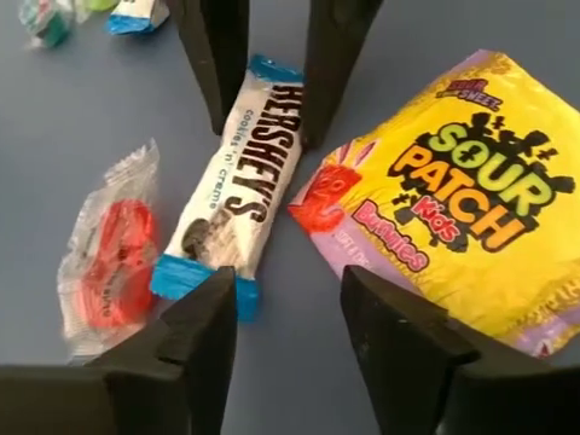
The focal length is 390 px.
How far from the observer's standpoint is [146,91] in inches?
6.66

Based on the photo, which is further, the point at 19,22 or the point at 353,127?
the point at 19,22

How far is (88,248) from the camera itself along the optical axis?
120mm

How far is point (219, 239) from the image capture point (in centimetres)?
11.4

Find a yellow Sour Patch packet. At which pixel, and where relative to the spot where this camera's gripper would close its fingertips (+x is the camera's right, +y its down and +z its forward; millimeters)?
[486, 193], offset (44, -26, -15)

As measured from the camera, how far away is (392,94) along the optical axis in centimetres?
13.3

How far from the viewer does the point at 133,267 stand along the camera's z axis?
119mm

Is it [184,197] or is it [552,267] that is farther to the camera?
[184,197]

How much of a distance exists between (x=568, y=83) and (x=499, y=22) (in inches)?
1.27

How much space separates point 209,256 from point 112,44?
144 mm

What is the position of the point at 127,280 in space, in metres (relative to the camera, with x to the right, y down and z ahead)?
(-0.050, 0.019, 0.116)

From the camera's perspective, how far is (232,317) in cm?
8.8

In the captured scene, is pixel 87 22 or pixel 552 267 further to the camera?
pixel 87 22

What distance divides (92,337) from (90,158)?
0.083 meters

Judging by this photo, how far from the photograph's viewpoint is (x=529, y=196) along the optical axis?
92mm

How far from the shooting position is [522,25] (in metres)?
0.130

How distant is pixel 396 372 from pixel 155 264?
0.263 feet

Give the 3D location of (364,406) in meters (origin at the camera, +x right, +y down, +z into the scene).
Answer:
(0.018, 0.046, 0.095)
